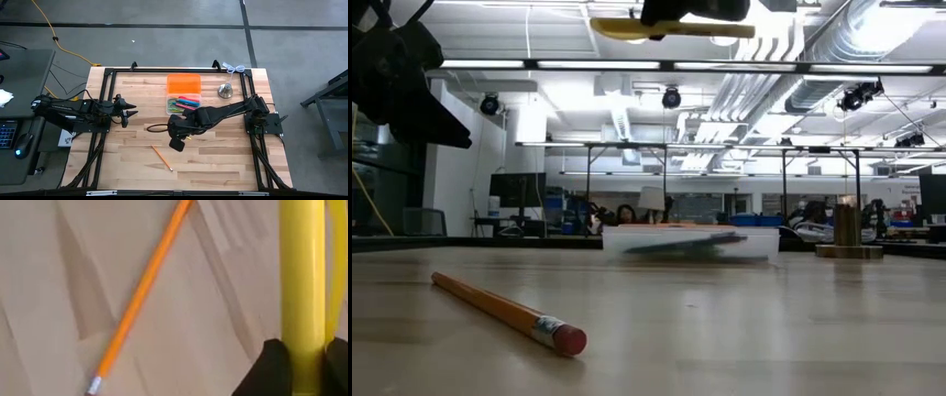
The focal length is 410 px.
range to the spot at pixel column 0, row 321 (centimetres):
36.1
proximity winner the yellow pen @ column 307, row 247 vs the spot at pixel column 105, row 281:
yellow pen @ column 307, row 247
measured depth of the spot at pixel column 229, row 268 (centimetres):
30.7
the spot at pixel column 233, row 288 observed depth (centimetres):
30.5
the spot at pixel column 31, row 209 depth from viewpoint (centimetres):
35.8
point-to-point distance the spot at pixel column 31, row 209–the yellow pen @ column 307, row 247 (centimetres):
30.7
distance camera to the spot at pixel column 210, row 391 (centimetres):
30.7
